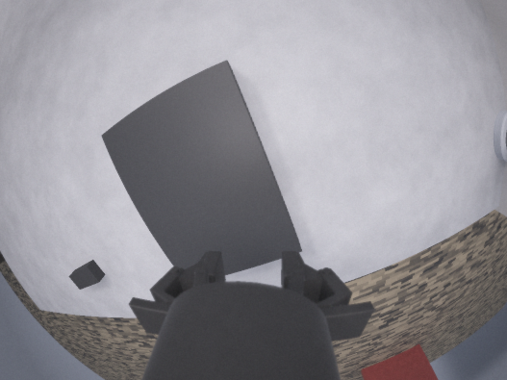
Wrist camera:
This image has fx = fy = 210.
Right now, the box at (203, 174) is 9.5 cm from the gripper tips.
Lining my fingers up with the block at (87, 275) takes a sideways move of 27.9 cm left.
From the fingertips, the distance to point (176, 251) comes to 12.1 cm.
The in-plane displacement between the gripper axis and point (177, 40) amounts to 7.8 cm left and 17.5 cm up.
To reach point (144, 240), the hand has to go left.
The remaining forward travel before the fingers are even with the block at (87, 275) is 7.0 cm.
